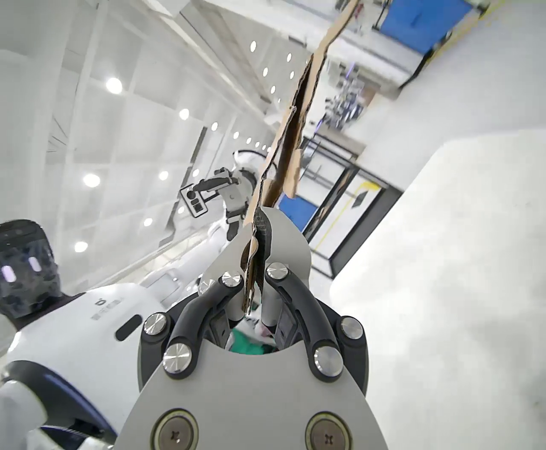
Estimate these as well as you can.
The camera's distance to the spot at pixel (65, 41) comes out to 211.0 centimeters.
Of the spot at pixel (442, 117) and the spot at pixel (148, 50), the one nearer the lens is the spot at pixel (442, 117).
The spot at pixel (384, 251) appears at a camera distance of 55.1 centimeters.
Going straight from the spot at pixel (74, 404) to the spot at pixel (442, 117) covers 298.0 centimeters.
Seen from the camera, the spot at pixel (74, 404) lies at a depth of 31.3 centimeters.
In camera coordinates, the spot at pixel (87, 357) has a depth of 34.5 centimeters.
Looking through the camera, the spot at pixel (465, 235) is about 32.5 centimeters away.
